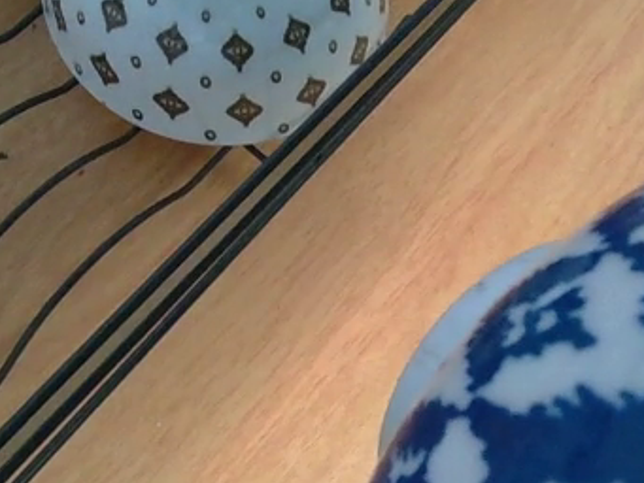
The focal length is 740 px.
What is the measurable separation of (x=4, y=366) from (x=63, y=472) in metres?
0.040

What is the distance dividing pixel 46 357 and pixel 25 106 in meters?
0.088

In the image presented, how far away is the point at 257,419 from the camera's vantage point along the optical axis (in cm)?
26.0

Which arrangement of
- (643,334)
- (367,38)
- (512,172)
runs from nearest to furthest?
(643,334) < (367,38) < (512,172)

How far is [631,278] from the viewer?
52 mm

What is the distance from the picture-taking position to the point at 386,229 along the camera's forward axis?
11.12 inches

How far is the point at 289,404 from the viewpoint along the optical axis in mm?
262

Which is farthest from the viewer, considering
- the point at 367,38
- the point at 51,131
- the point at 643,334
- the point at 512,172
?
the point at 512,172

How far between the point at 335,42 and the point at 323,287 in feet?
0.291

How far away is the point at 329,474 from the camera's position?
259 millimetres

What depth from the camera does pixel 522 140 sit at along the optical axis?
0.984 ft

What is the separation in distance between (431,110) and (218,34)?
108mm

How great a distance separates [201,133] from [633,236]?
201mm

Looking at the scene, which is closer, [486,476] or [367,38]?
[486,476]

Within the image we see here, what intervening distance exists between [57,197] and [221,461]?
10.8cm

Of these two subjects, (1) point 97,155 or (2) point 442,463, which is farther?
(1) point 97,155

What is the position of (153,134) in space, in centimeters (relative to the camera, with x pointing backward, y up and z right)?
(-27.6, 3.8, -6.0)

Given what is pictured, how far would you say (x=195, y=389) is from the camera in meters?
0.259

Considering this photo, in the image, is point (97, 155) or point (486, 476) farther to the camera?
point (97, 155)

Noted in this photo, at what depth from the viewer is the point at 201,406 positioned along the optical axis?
25.8 centimetres

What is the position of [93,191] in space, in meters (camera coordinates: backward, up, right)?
(-0.268, 0.017, -0.080)

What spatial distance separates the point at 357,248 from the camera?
0.916ft

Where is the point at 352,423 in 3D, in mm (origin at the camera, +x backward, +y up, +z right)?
(-264, -66, 11)
